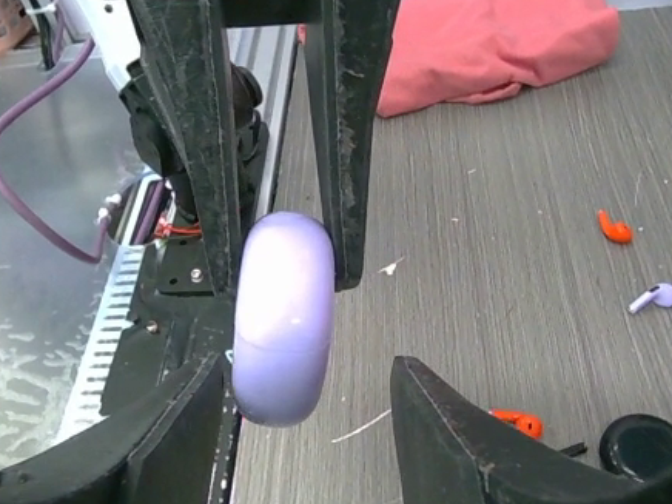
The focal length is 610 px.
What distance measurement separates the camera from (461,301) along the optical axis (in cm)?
43.8

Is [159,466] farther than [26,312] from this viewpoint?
No

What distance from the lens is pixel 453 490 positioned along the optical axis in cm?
8.1

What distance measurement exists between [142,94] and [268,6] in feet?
0.850

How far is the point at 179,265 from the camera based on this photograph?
1.591ft

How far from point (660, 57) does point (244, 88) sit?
0.397 m

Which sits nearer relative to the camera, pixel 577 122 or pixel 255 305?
pixel 255 305

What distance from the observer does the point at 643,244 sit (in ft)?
1.475

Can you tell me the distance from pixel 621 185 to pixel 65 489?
1.642 ft

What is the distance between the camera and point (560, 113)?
55.2 centimetres

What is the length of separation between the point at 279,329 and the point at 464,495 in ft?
0.172

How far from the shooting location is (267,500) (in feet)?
1.190

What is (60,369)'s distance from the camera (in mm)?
441

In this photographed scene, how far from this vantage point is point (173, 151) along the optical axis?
0.424m

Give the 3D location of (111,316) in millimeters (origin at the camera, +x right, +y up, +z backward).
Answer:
(-177, -51, -468)

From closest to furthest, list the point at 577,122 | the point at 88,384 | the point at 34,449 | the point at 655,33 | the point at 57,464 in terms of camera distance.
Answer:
the point at 57,464 → the point at 34,449 → the point at 88,384 → the point at 577,122 → the point at 655,33

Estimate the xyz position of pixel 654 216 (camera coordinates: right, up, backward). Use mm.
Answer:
(239, 26, -464)

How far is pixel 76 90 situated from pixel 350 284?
0.648m

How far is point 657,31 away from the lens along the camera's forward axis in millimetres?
606

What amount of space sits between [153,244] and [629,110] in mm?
428

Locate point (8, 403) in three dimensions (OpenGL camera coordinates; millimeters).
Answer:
(-241, -111, -427)

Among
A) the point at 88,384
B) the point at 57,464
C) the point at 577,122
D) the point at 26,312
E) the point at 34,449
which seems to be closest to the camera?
the point at 57,464

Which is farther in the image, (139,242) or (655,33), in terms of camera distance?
(655,33)
